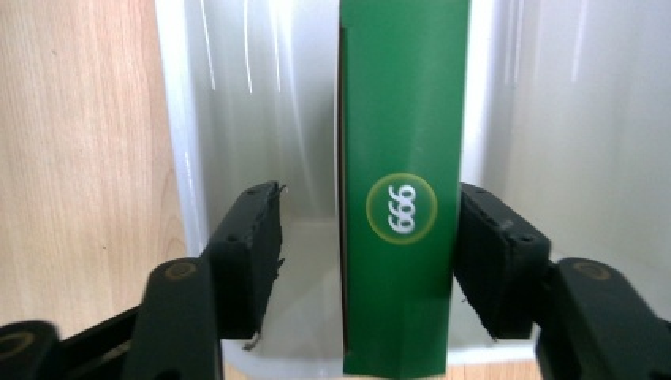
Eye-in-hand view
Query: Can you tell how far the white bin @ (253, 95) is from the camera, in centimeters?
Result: It's roughly 20.9cm from the lens.
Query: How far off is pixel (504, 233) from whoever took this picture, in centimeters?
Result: The camera is 7.3cm from pixel (504, 233).
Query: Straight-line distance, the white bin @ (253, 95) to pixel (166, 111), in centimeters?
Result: roughly 5.5cm
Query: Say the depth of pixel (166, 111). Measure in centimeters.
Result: The camera is 21.0cm from pixel (166, 111).
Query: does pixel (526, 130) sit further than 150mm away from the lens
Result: Yes
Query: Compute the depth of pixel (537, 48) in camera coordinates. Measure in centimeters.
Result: Roughly 21.1cm.
